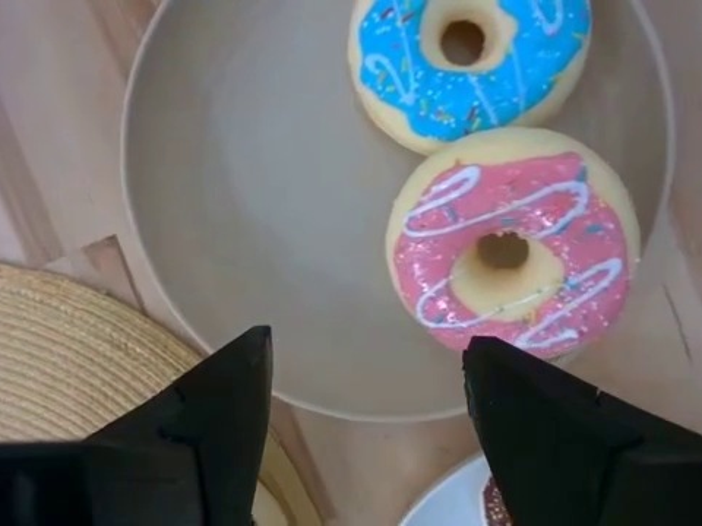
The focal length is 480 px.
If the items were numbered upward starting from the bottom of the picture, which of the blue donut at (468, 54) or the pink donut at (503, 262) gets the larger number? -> The blue donut.
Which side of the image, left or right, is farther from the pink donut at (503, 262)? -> Left.
